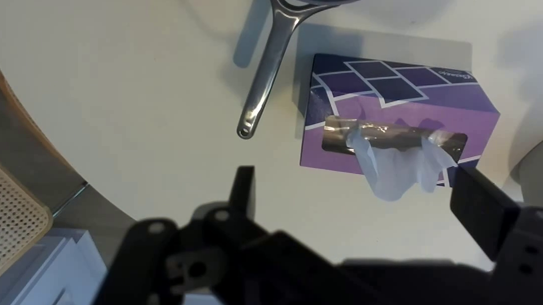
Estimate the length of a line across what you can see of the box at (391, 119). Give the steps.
Actual size ≈ 22.5 cm
Opposite edges: (307, 110), (492, 131)
Size in the image = sqrt((492 - 307)^2 + (131 - 110)^2) = 186 px
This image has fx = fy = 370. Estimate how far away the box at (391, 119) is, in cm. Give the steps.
Depth = focal length * actual size / size in the image = 370 * 22.5 / 186 = 44.8 cm
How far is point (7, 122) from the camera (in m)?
1.768
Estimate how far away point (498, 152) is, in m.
0.598
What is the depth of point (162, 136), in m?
0.667
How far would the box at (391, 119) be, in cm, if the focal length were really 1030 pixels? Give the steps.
Depth = focal length * actual size / size in the image = 1030 * 22.5 / 186 = 124.6 cm
